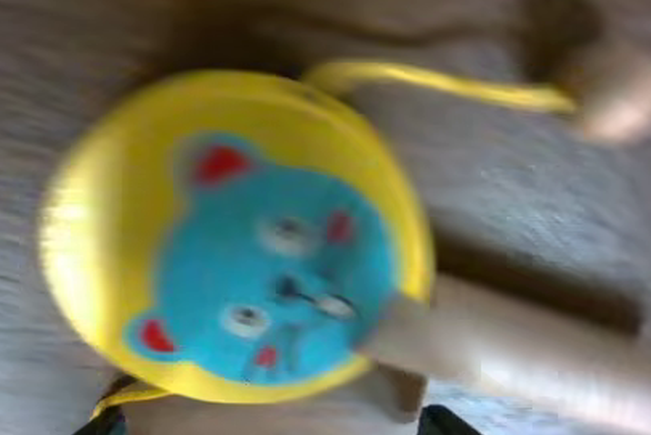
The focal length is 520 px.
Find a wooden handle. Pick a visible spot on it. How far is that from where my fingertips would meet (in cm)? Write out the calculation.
Where the fingertips would meet: at (271, 434), depth ≈ 9.5 cm
Wooden handle: at (494, 344), depth ≈ 8.0 cm
Forward = object depth − fingertip depth = 8.0 − 9.5 = -1.5 cm
Right of the fingertips ≈ 3.4 cm
Down from the fingertips ≈ -1.9 cm
Distance = √(forward² + right² + down²) = √((-1.5)² + 3.4² + (-1.9)²) = 4.2 cm
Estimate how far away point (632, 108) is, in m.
0.069
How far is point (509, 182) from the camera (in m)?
0.077
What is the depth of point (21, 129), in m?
0.068
